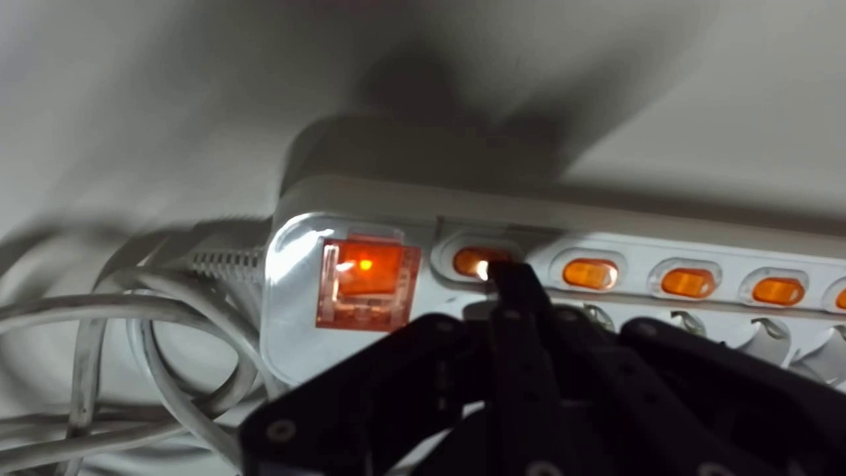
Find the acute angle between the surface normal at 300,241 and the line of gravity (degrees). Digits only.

3

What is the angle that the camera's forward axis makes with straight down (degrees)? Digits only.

26

